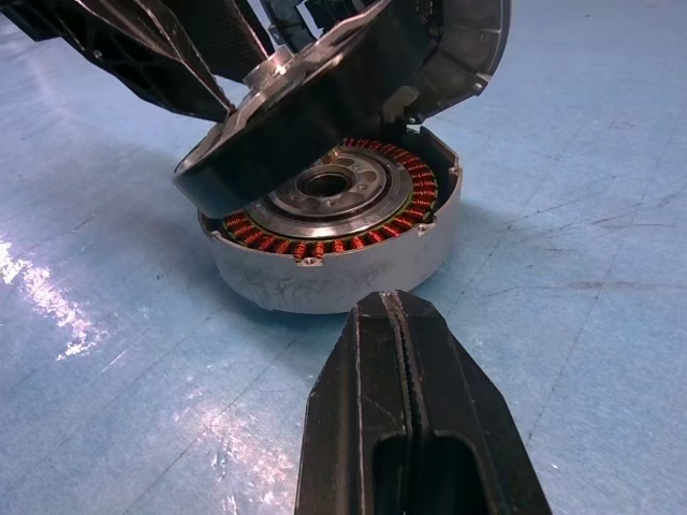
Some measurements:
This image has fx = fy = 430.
Input: Tell me the distance from the viewpoint to the open motor housing seen at [345, 255]. Answer in metres.
Output: The image puts the open motor housing seen at [345, 255] at a depth of 0.118 m.
Input: how much further back is the point at [426, 252] compared to the point at [352, 346]
Answer in metres.
Output: Depth-wise, the point at [426, 252] exceeds the point at [352, 346] by 0.057 m.
Input: How far is the open motor housing seen at [345, 255] from the point at [426, 252], in metres?
Output: The 3D distance between the open motor housing seen at [345, 255] and the point at [426, 252] comes to 0.029 m.
Input: Depth estimate for the point at [179, 68], please. Answer in metres.
Output: From the lens, the point at [179, 68] is about 0.113 m away.
